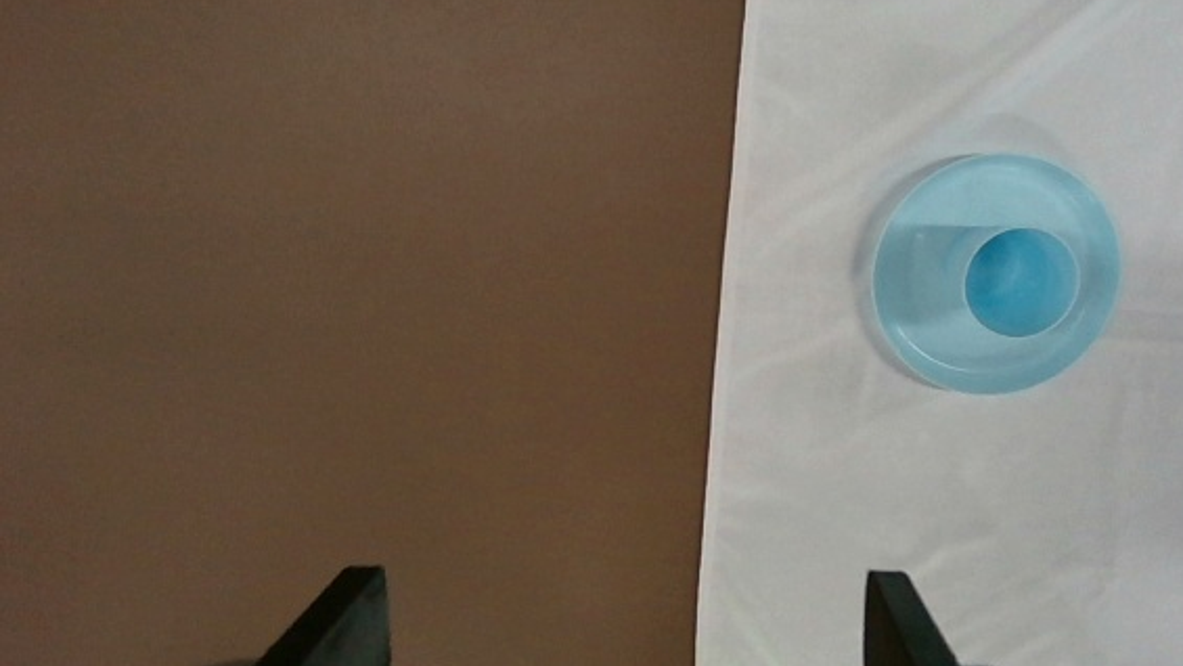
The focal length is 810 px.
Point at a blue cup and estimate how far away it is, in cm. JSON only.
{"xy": [1018, 275], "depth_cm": 60.9}
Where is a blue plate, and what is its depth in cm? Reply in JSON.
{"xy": [918, 283], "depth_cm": 62.3}
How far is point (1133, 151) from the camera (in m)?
0.598
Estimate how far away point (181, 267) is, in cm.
65.6
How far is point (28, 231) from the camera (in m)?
0.656
